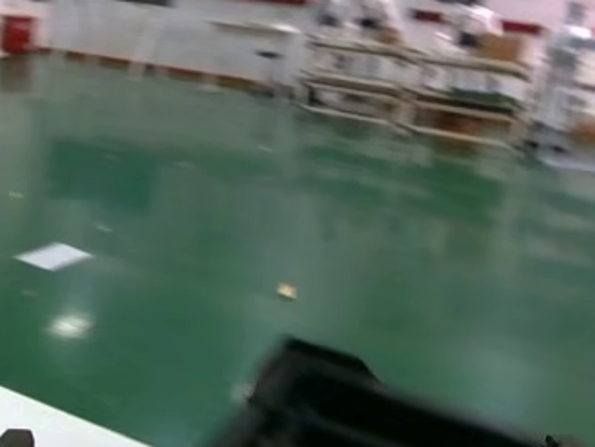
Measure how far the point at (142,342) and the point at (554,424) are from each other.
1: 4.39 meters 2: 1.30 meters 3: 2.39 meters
2
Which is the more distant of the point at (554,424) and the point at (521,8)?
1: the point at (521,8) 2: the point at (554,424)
1
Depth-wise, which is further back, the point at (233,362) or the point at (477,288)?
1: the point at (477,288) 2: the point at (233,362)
1
